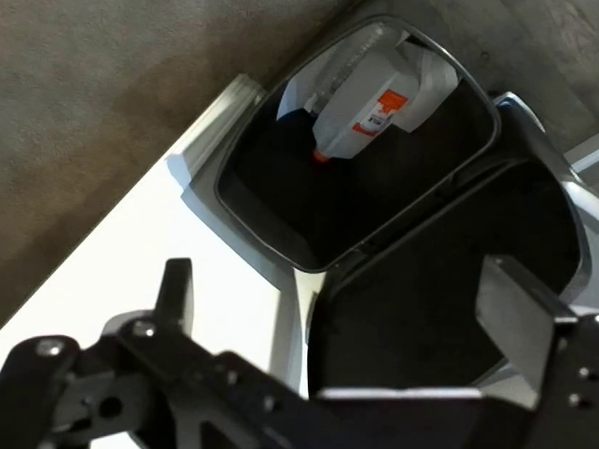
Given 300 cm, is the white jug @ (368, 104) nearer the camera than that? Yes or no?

yes

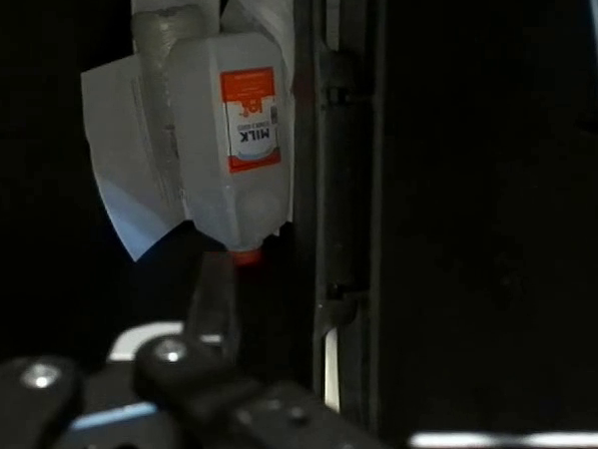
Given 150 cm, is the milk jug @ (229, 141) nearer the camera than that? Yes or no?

yes

